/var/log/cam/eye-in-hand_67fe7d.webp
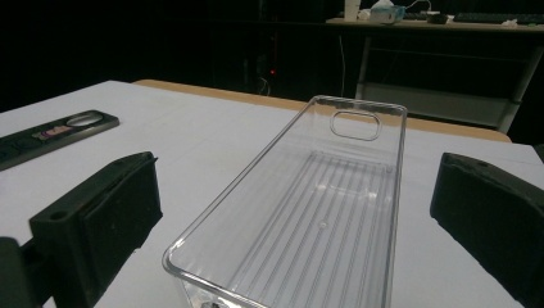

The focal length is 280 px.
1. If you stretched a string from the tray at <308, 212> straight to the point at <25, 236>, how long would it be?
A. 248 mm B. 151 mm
A.
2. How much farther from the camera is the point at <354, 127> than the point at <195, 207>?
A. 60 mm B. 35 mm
A.
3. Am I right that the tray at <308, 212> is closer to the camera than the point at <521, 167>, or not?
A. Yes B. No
A.
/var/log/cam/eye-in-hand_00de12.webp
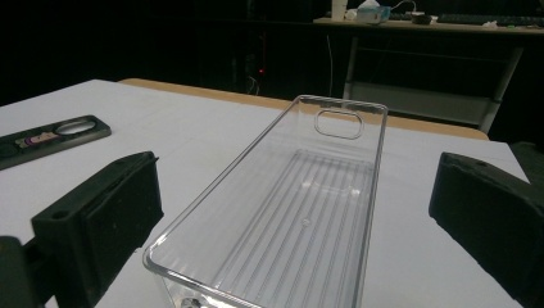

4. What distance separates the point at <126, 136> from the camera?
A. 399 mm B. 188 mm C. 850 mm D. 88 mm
A.
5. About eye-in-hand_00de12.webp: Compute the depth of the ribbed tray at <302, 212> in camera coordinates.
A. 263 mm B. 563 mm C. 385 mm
A.
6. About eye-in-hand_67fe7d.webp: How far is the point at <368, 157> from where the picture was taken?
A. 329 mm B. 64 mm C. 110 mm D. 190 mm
A.
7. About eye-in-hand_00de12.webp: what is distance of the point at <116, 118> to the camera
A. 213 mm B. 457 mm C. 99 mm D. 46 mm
B.
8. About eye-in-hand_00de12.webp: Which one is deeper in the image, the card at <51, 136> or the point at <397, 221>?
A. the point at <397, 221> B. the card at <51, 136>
B.
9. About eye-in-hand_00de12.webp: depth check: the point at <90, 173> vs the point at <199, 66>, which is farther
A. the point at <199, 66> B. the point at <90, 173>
A.
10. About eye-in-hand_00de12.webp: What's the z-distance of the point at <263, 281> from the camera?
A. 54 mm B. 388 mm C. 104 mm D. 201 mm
D.
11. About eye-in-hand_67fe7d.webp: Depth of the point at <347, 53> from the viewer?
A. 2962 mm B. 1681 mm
B.
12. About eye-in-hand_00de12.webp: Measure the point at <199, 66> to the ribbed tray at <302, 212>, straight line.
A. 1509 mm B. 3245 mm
A.
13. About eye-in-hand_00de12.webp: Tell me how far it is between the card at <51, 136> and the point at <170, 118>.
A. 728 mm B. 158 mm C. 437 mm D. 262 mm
B.
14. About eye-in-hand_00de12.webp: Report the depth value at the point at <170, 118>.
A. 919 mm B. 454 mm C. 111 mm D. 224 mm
B.
